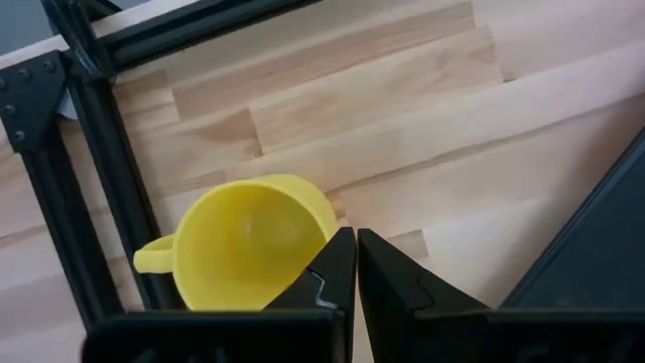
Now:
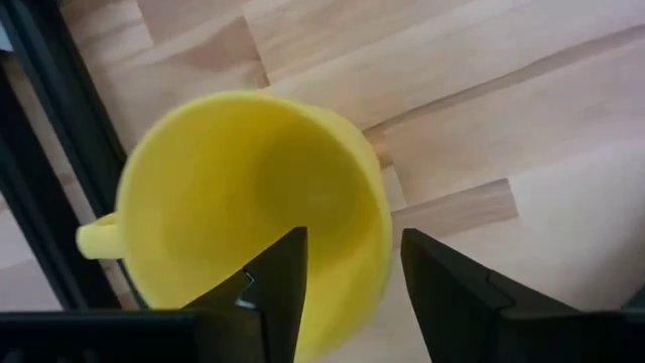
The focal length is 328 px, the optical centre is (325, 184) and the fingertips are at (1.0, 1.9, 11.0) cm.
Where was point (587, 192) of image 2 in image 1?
[473, 241]
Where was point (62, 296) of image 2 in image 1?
[83, 307]
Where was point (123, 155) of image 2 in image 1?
[146, 196]
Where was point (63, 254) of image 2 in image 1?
[88, 272]
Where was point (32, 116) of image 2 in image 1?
[76, 163]
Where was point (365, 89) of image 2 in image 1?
[329, 163]
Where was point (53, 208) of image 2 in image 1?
[85, 234]
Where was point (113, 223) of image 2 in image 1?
[161, 250]
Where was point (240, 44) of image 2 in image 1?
[244, 127]
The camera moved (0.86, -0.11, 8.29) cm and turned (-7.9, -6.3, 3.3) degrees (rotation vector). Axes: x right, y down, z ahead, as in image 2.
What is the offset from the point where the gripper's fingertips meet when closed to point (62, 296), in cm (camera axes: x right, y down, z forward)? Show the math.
Match in image 1: (83, 307)
Lens distortion: small
Corrected for the turn = (83, 307) rotated by (7.9, 6.3, -3.3) degrees = (148, 262)
Disparity in x = 148 − 62 = 86 px
Pixels from centre = 148 − 325 = -177 px
Depth = (focal length × move right − pixels from centre × move ahead) / disparity = (328 × 0.86 − (-177) × 8.29) / 86 = (282.08 − (-1467.33)) / 86 = 1749.41 / 86 = 20.3 cm
Right of the camera ≈ -16.5 cm
Down from the camera ≈ 7.1 cm
From the fingertips = (right, down, depth) − fingertips = (-16.5, 7.1, 20.3) − (1.0, 1.9, 11.0) = (-17.5, 5.2, 9.3) cm
Would closing now pinch that exact spot? no
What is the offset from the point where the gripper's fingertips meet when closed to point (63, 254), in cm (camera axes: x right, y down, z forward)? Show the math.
Match in image 1: (88, 272)
Lens distortion: small
Corrected for the turn = (88, 272) rotated by (7.9, 6.3, -3.3) degrees = (148, 232)
Disparity in x = 148 − 63 = 85 px
Pixels from centre = 148 − 325 = -177 px
Depth = (focal length × move right − pixels from centre × move ahead) / disparity = (328 × 0.86 − (-177) × 8.29) / 85 = (282.08 − (-1467.33)) / 85 = 1749.41 / 85 = 20.6 cm
Right of the camera ≈ -16.7 cm
Down from the camera ≈ 4.5 cm
From the fingertips = (right, down, depth) − fingertips = (-16.7, 4.5, 20.6) − (1.0, 1.9, 11.0) = (-17.7, 2.6, 9.6) cm
Would closing now pinch that exact spot? no
